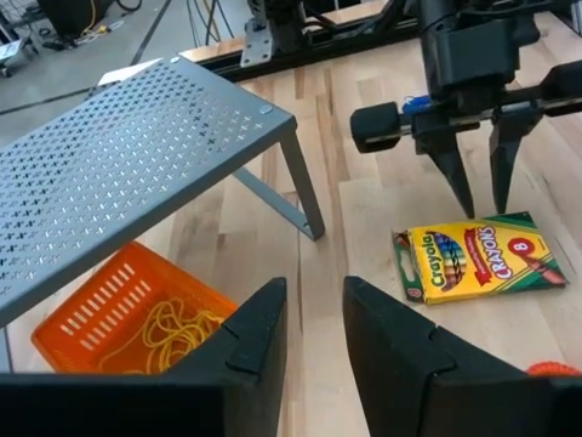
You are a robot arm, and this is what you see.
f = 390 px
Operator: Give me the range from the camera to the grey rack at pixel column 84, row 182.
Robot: Around 27.2 centimeters.
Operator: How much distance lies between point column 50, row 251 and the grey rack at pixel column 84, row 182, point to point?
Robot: Approximately 5.9 centimeters.
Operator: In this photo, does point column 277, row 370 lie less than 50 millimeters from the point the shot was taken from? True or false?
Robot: False.
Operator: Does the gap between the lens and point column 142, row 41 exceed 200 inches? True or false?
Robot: False.
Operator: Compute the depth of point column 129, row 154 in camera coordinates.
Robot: Looks like 28.4 centimeters.
